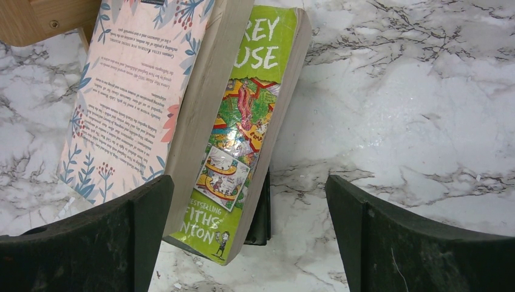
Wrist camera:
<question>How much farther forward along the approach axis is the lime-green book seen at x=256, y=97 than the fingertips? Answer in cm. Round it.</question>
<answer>7</answer>
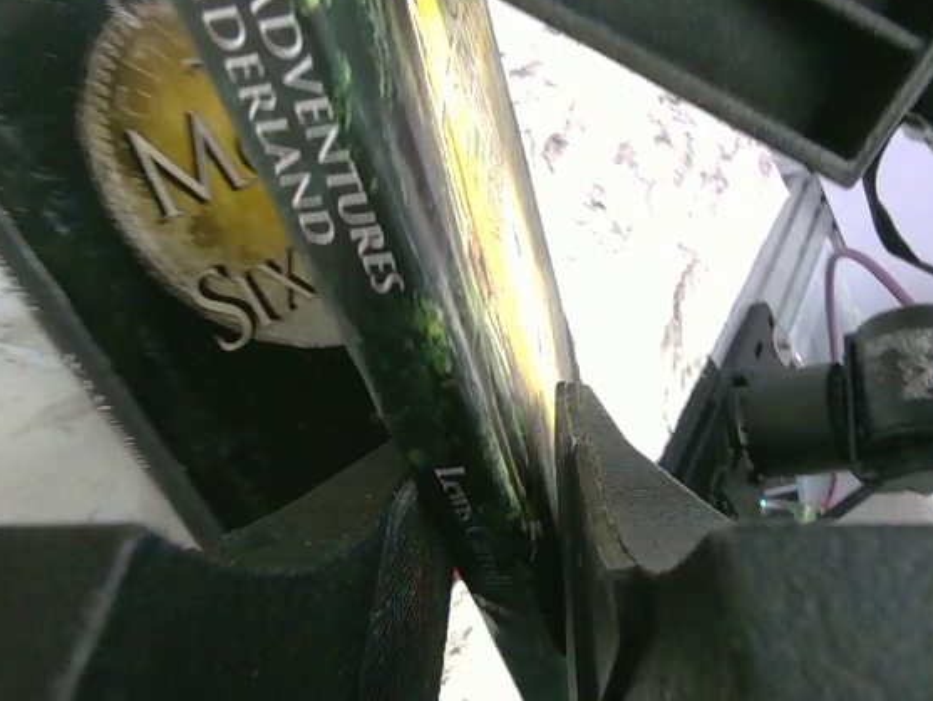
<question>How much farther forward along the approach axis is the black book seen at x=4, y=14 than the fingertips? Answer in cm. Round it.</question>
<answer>7</answer>
